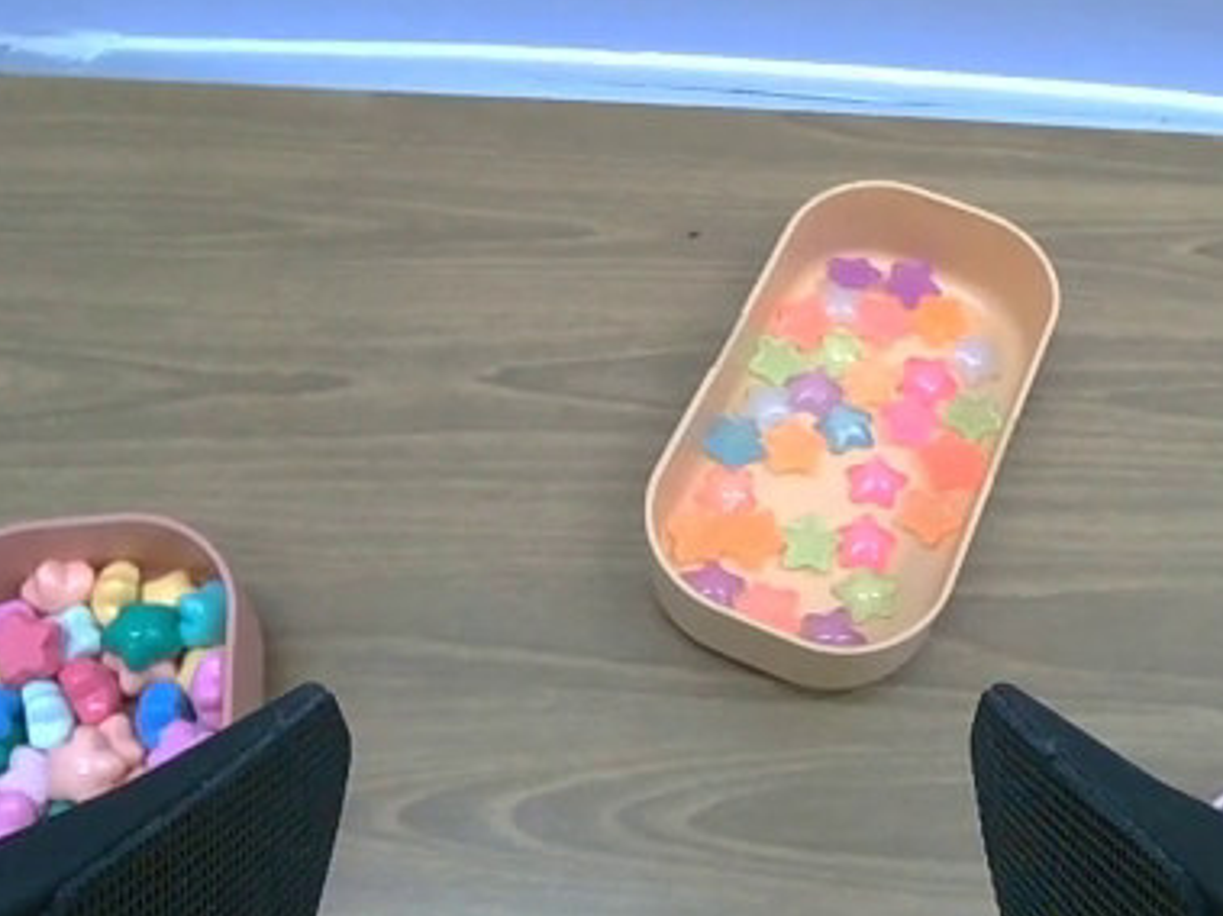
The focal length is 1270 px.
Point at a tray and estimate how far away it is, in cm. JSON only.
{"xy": [821, 478], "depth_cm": 45.6}
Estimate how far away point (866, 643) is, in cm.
42.8
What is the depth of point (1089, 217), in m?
0.524
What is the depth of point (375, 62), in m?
0.556
